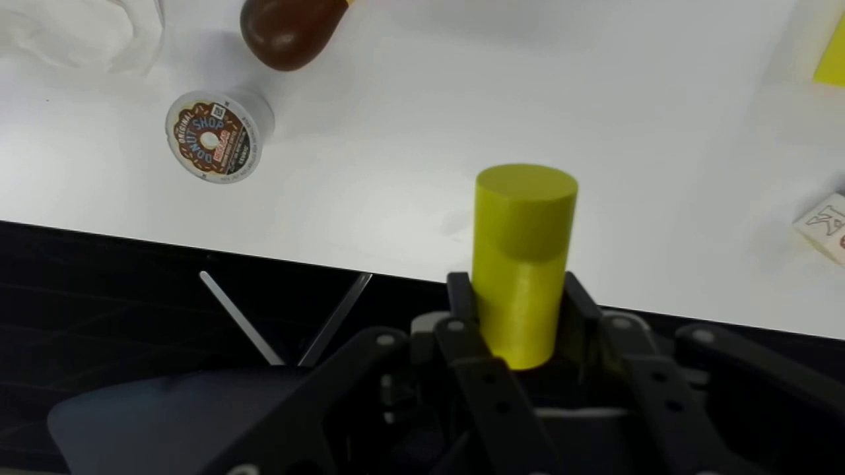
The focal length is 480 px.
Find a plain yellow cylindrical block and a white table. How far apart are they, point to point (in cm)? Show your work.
Plain yellow cylindrical block: pixel (525, 264), depth ~ 13.4 cm
White table: pixel (370, 198), depth ~ 32.0 cm
Difference across the image ~ 7.3 cm
Depth difference = 32.0 - 13.4 = 18.6 cm
Total distance = sqrt(difference across the image**2 + depth difference**2) = sqrt(7.3**2 + 18.6**2) = 20.0 cm
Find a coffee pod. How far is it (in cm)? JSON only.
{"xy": [214, 138], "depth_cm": 25.0}
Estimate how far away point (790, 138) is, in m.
0.295
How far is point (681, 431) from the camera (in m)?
0.081
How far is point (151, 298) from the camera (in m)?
1.148
